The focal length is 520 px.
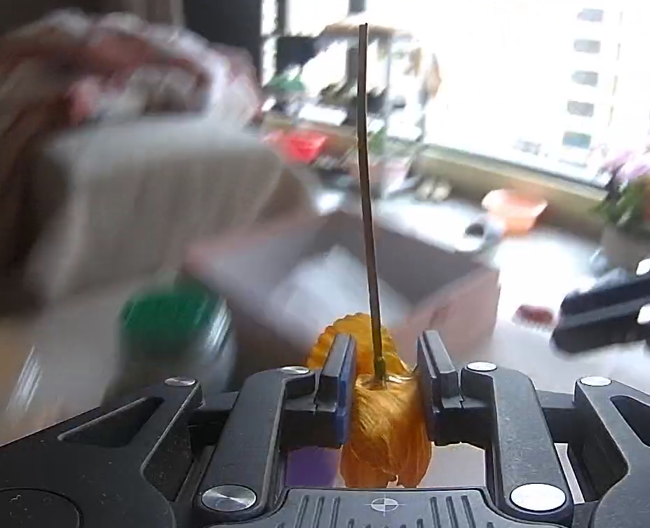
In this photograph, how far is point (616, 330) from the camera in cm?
22.4

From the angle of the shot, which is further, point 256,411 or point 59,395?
point 59,395

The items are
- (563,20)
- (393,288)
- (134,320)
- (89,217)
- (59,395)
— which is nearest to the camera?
(134,320)

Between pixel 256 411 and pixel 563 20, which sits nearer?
pixel 256 411

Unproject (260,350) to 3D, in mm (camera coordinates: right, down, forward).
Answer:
(-48, 64, 383)

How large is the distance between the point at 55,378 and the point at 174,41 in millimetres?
493

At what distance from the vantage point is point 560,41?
2.09 metres

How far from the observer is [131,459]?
0.07m

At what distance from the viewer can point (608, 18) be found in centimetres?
189.6

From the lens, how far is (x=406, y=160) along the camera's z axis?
2.57m

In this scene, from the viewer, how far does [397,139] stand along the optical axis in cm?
262.4

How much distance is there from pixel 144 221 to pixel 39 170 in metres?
0.20

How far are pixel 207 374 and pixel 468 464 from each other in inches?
7.02

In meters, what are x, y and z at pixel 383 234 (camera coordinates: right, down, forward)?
(0.059, -0.030, 0.534)

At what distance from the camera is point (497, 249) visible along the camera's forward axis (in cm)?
196.6

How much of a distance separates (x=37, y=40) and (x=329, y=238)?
1.672 feet

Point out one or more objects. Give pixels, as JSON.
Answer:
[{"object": "orange tassel", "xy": [386, 421]}]

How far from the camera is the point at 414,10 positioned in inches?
98.59
